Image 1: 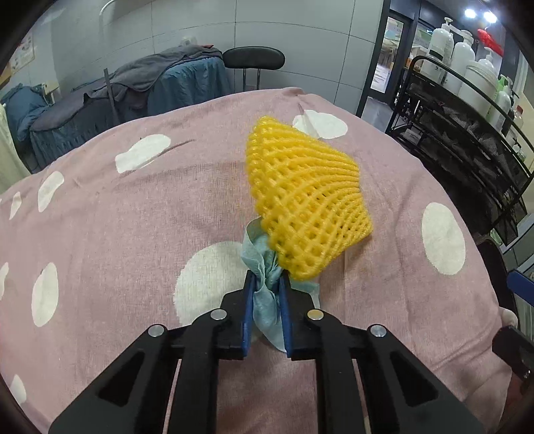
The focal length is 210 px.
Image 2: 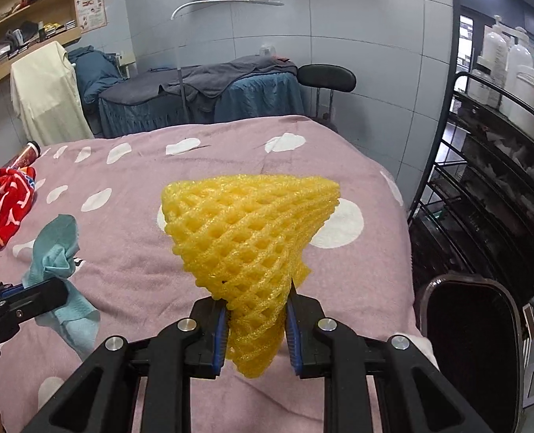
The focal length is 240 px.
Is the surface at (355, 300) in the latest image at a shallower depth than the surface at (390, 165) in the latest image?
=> Yep
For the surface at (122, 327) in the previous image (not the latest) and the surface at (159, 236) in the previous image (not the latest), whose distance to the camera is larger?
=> The surface at (159, 236) in the previous image (not the latest) lies farther out.
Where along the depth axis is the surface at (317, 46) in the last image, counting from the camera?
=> Approximately 104.8 centimeters.
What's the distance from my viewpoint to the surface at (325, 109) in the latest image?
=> The surface at (325, 109) in the latest image sits about 120.0 centimeters away.
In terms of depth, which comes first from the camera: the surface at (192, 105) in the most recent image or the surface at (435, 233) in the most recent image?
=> The surface at (435, 233) in the most recent image is nearer the lens.
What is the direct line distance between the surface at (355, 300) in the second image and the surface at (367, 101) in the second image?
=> I'd say 120.3 centimeters.
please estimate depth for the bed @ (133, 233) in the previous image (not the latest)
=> Around 13.1 centimeters.
